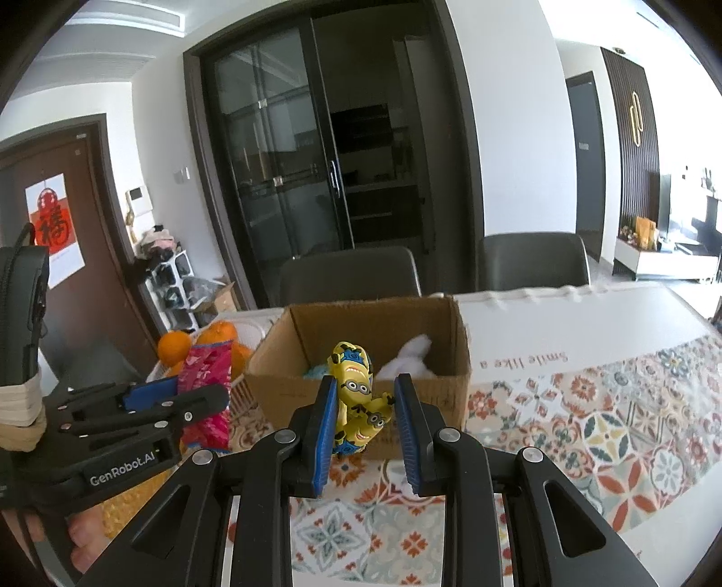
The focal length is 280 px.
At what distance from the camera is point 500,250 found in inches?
26.17

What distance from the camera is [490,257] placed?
666mm

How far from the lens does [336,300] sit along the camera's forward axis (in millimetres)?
712

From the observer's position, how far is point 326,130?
1.239 meters

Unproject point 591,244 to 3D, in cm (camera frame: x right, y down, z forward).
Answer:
(255.5, -74.8, 229.8)

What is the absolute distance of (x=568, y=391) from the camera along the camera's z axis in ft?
1.089

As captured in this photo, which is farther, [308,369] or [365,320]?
[308,369]

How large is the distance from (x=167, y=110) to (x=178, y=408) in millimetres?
2061

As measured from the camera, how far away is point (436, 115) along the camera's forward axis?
1231mm

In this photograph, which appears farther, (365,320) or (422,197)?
(422,197)

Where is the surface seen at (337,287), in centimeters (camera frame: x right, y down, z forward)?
(-7.0, -5.9, 70.6)

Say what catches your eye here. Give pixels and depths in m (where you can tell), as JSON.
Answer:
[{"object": "yellow minion-print soft toy", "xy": [357, 398], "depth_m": 0.118}, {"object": "box", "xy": [433, 389], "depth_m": 0.228}, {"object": "patterned cloth", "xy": [609, 434]}]

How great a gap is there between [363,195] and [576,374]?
304.1 centimetres

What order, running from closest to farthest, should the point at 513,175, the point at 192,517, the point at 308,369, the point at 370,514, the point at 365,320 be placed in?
the point at 192,517 → the point at 370,514 → the point at 365,320 → the point at 308,369 → the point at 513,175

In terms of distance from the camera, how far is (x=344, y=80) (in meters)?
1.371

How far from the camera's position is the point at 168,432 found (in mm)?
84

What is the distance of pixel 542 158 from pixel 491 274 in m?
0.987

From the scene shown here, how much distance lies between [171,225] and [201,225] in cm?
29.0
